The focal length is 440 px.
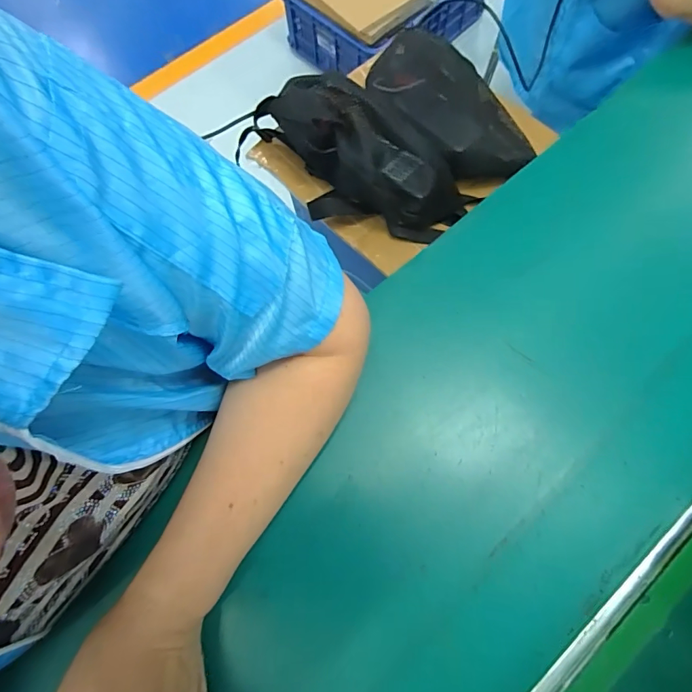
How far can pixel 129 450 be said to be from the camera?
263 millimetres

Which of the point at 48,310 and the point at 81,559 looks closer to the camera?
the point at 48,310

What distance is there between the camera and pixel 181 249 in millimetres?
206

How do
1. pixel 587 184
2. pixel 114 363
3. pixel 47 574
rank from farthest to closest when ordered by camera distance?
1. pixel 587 184
2. pixel 47 574
3. pixel 114 363

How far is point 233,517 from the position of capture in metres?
0.30

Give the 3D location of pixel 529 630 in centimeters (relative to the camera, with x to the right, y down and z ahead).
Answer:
(13.3, 20.6, 31.9)

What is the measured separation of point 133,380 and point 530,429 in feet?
1.03

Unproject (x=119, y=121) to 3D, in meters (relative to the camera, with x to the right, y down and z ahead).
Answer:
(-0.090, -0.090, 0.176)

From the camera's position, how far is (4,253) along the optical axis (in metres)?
0.15

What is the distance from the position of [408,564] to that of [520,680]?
0.338 feet

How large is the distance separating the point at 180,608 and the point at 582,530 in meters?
0.30

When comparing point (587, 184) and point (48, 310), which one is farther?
point (587, 184)

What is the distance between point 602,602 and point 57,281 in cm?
39.5

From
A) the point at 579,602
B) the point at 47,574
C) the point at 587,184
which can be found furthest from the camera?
the point at 587,184

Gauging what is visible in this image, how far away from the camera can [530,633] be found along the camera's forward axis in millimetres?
318

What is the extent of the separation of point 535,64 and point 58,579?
3.344 ft

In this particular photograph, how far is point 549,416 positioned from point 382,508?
167 millimetres

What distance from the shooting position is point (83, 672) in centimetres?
25.7

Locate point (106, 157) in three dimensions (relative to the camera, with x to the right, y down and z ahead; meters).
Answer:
(-0.093, -0.073, 0.171)

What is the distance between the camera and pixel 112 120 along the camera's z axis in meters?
0.17

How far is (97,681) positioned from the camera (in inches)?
9.90

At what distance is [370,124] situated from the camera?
0.54 meters

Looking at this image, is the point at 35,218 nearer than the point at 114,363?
Yes
